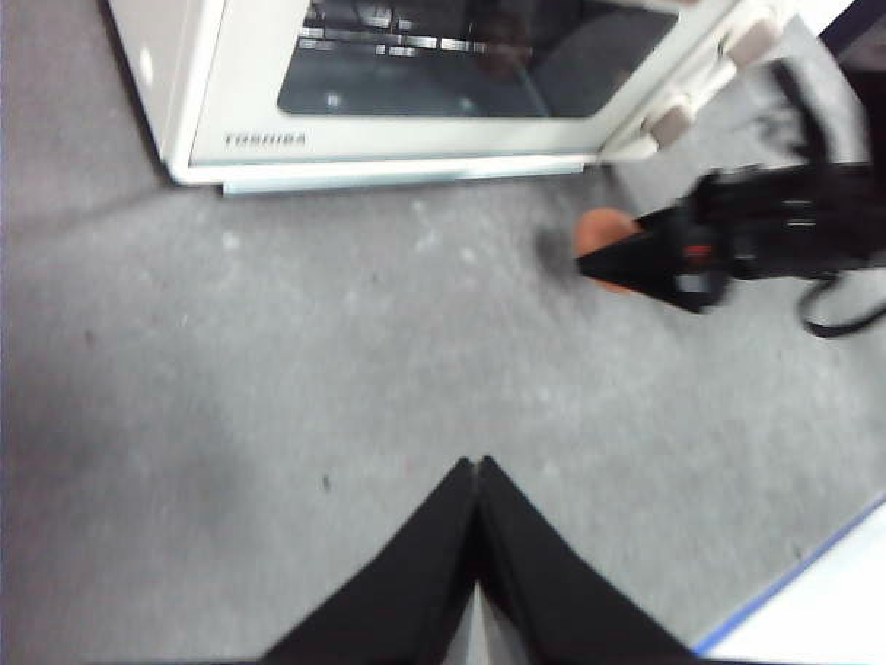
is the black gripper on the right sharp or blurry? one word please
blurry
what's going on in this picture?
a black gripper is at a round orange object on a speckled grey surface, near a white toshiba appliance with a dark window.
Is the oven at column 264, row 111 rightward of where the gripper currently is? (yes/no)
no
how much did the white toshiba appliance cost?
can't tell from the photo
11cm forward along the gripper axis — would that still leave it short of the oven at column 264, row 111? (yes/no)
yes
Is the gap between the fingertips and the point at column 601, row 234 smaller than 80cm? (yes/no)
yes
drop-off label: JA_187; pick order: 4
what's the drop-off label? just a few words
JA_187
